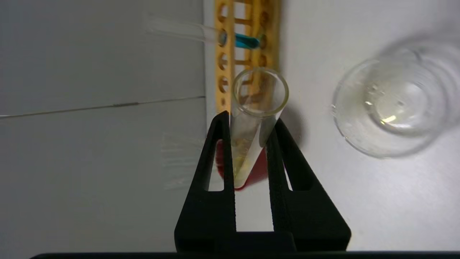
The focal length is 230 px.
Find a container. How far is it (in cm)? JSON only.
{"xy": [341, 118], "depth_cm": 27.1}
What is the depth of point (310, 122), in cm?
30.9
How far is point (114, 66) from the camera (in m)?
0.411
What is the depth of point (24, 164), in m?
0.372
